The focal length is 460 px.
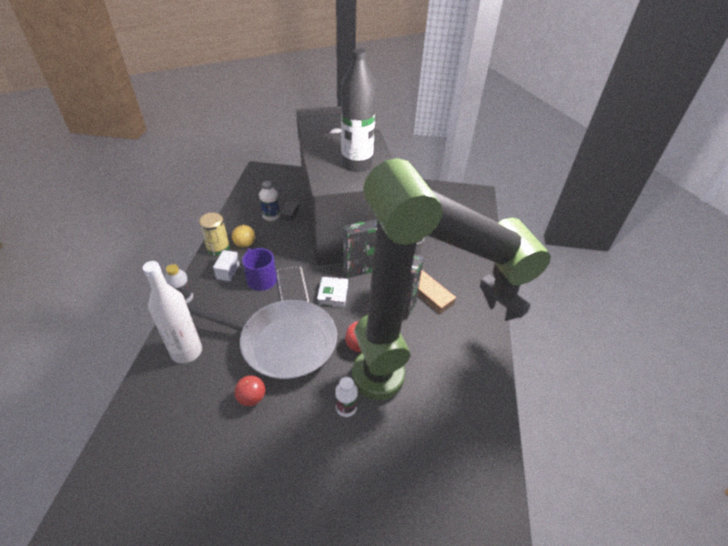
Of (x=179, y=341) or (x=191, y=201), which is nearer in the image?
(x=179, y=341)

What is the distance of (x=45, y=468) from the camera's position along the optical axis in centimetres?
157.5

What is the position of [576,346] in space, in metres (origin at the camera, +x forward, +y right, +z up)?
(2.002, 0.921, -0.318)

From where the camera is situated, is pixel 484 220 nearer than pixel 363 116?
Yes

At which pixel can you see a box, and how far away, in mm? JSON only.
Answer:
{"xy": [358, 247], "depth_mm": 1292}

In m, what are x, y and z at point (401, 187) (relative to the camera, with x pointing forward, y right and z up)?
(0.704, 0.058, 0.130)

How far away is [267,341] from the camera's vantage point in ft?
3.912

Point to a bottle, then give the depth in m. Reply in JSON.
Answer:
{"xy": [358, 115], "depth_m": 1.175}

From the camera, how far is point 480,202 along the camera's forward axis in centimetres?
164.6

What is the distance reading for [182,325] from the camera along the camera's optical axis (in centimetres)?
105.9

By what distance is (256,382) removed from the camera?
104.8 cm

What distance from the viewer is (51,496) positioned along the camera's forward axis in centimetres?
151.3

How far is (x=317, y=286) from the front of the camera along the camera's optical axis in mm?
1339

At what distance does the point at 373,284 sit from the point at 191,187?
7.173 ft

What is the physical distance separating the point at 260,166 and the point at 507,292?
1.123m

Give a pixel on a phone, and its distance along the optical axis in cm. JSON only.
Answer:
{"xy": [292, 284], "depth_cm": 133.0}

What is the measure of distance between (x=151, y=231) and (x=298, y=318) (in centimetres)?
155.4

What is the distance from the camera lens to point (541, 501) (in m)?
1.549

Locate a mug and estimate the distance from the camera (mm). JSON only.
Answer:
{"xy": [259, 276], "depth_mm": 1276}

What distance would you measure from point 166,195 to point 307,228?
151.8 centimetres

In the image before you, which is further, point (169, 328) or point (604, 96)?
point (604, 96)
